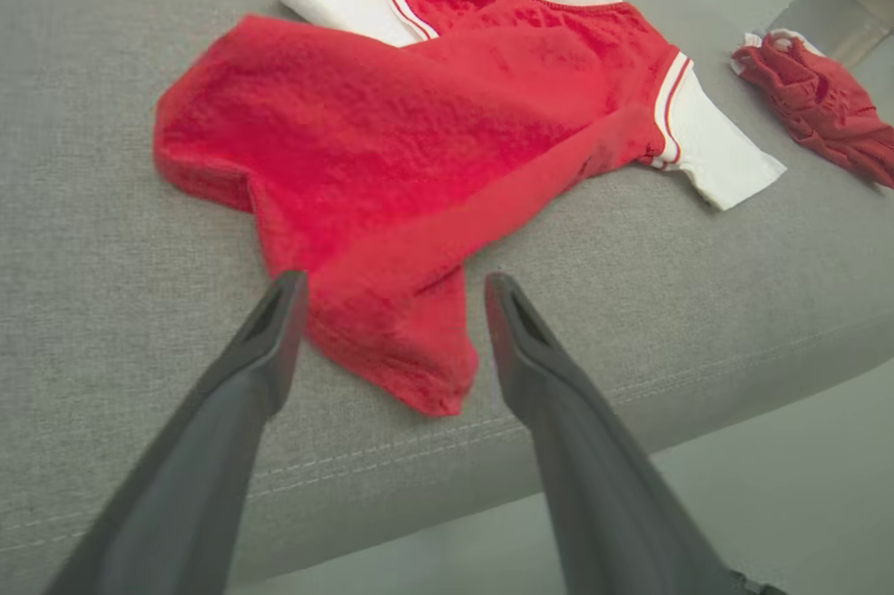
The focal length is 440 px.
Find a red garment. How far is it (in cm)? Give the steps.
Pixel: (820, 98)
Endpoints: (796, 140), (861, 86)
Size in pixels = sqrt((861 - 796)^2 + (140 - 86)^2) = 85 px
Physical size: about 7.8 cm
Depth = focal length * physical size / size in pixels = 440 * 7.8 / 85 = 40.4 cm
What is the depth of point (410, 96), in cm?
21.9
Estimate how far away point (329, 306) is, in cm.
17.5
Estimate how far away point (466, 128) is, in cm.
24.0
